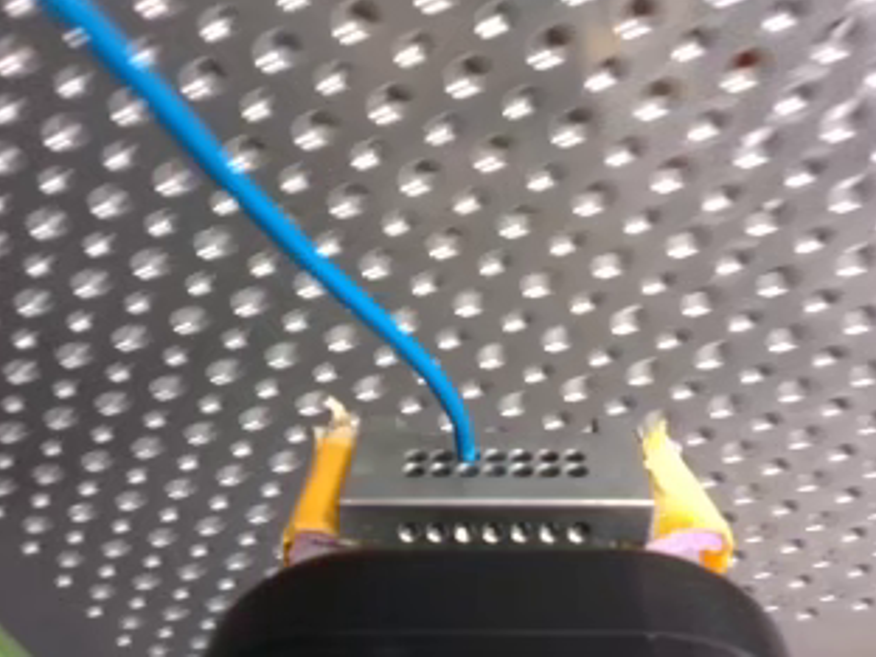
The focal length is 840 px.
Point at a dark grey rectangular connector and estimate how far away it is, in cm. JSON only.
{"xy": [551, 492], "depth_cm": 11.2}
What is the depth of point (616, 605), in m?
0.077
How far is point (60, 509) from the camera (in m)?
0.299
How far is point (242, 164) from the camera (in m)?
0.217
